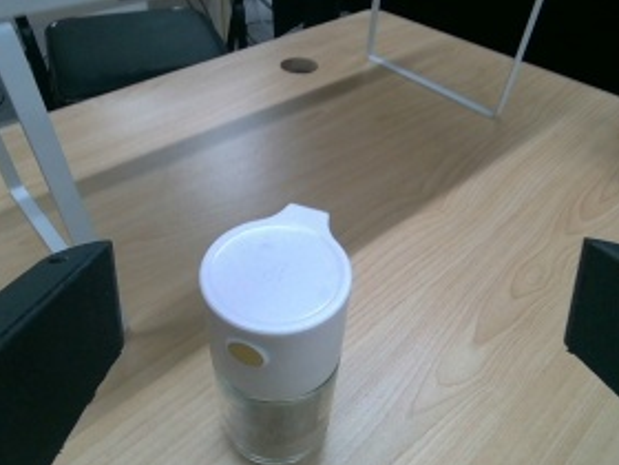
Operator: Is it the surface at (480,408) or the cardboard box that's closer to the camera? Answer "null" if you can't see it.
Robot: null
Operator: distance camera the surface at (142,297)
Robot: Roughly 38.5 centimetres from the viewpoint.
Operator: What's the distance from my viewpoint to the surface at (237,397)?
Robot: Around 23.4 centimetres.
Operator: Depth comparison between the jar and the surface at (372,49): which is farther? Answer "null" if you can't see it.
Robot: The surface at (372,49) is further.
